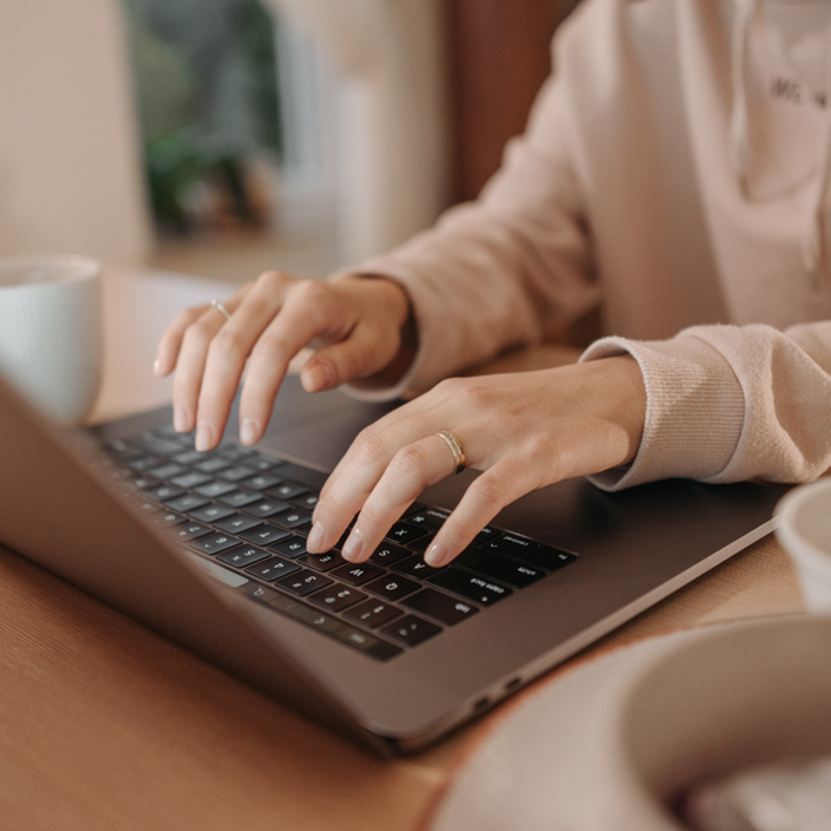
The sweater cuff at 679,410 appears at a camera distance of 63.8 cm.
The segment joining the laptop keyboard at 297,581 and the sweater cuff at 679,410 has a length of 20.3 cm.
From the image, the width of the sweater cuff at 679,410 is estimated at 8.1 cm.
